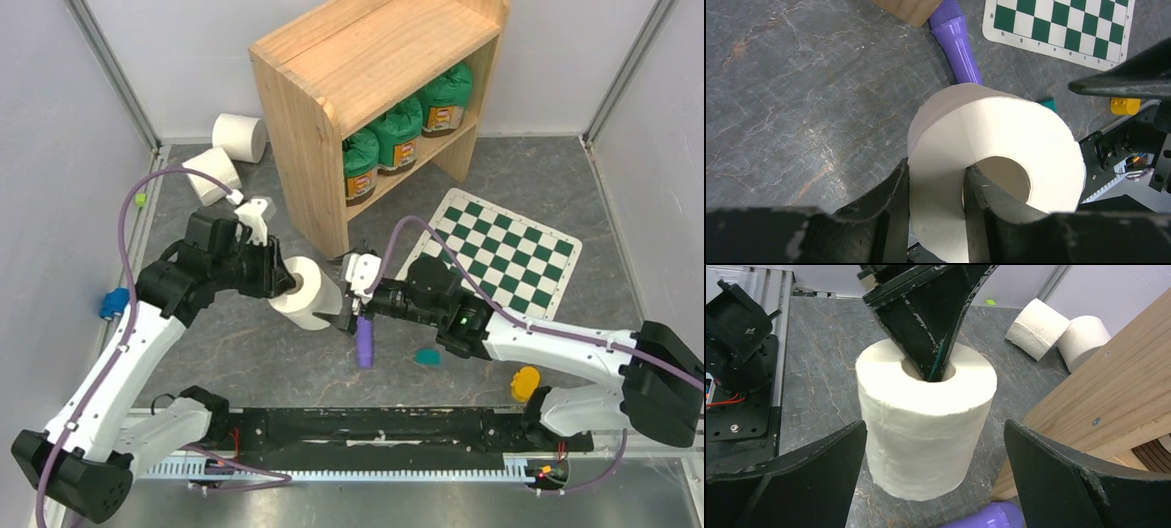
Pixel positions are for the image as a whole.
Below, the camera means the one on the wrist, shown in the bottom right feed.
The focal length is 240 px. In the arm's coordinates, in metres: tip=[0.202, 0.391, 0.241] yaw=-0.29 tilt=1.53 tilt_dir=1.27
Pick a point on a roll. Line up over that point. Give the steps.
Roll: at (925, 424)
Spot straight below the gripper: (935, 424)
Gap right in the picture ≈ -0.008 m
Gap up in the picture ≈ -0.004 m
Picture right, in the arm's axes = (cos(yaw), sin(yaw)) = (cos(-0.29), sin(-0.29)) = (0.958, -0.286)
Picture up, in the arm's axes = (-sin(yaw), cos(yaw)) = (0.286, 0.958)
Move = gap right × picture right + gap up × picture up = -0.008 × (0.958, -0.286) + (-0.004) × (0.286, 0.958) = (-0.009, -0.002) m
Goal = tip + move = (0.202, 0.391) + (-0.009, -0.002) = (0.193, 0.389) m
Length of the move = √((-0.009)² + (-0.002)²) = 0.009 m
Already lined up (within 0.02 m)? 0.009 < 0.02, so yes
